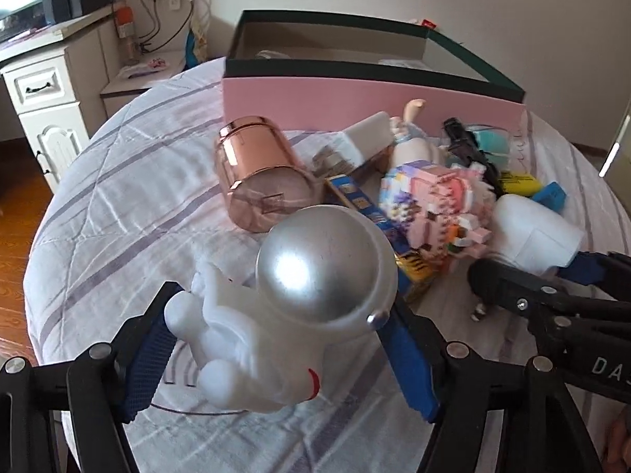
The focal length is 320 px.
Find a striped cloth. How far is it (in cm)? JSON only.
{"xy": [137, 211], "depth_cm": 17.7}
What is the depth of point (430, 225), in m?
0.13
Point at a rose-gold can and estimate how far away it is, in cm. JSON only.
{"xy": [264, 183], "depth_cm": 15.6}
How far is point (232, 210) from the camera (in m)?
0.16
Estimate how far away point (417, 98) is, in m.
0.23
